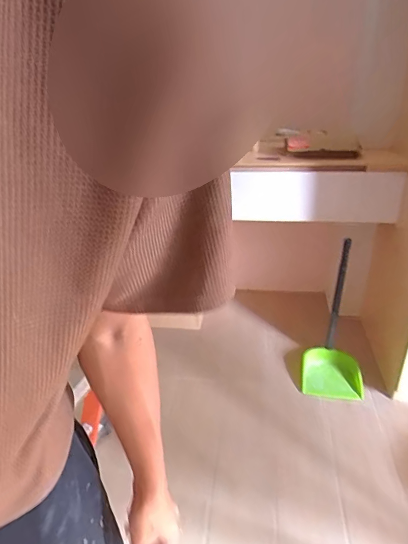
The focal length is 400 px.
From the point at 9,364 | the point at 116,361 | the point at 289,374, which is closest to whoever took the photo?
the point at 9,364

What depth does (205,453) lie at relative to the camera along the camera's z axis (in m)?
1.426

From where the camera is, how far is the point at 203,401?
1.648 m

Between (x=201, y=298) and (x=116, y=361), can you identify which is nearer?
(x=201, y=298)

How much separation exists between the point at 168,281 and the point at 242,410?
1.351 metres

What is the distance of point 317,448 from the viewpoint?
4.325 feet

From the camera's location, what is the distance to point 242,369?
5.629ft

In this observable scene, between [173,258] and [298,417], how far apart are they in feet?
4.347

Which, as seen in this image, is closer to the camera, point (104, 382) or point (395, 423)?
point (104, 382)

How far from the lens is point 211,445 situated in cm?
145.2

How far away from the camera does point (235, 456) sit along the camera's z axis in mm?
1369

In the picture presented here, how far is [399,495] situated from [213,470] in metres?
0.569

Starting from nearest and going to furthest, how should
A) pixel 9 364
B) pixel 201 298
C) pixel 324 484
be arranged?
pixel 9 364 < pixel 201 298 < pixel 324 484

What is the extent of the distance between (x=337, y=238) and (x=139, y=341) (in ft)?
4.162

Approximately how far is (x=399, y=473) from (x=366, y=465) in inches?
3.93

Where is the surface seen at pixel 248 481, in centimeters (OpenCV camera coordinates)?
(14.1, 66.9, 127.8)

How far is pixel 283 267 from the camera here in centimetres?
172.8

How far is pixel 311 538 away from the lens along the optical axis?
42.93 inches

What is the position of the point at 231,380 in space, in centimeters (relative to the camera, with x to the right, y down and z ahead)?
(11.4, 45.7, 168.8)

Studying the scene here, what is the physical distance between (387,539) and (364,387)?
1.770 feet

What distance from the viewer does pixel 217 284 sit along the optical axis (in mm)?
294

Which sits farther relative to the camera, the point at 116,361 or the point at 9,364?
the point at 116,361

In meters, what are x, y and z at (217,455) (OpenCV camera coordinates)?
(0.047, 0.644, 1.398)
